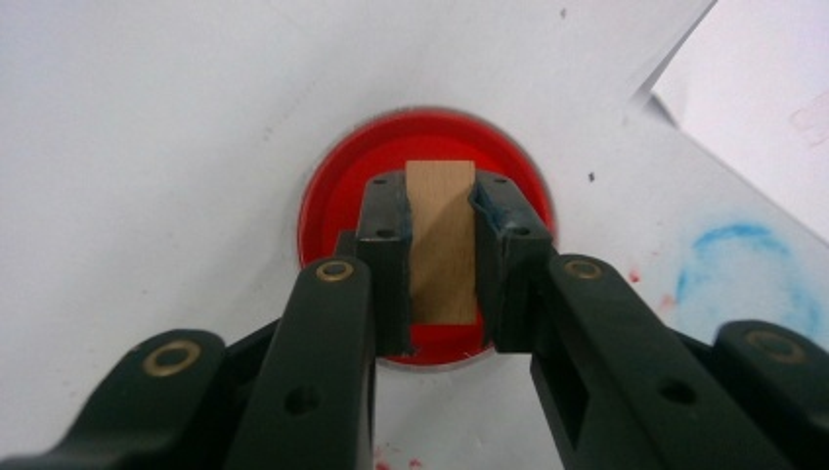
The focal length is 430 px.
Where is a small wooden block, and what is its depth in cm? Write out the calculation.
Pixel: (438, 181)
Edges: (439, 161), (442, 323)
Apparent size = sqrt((442 - 439)^2 + (323 - 161)^2) = 162 px
True size: about 3.8 cm
Depth = focal length * true size / apparent size = 430 * 3.8 / 162 = 10.1 cm
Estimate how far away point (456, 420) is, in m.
0.136
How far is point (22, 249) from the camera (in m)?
0.144
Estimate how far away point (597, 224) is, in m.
0.140
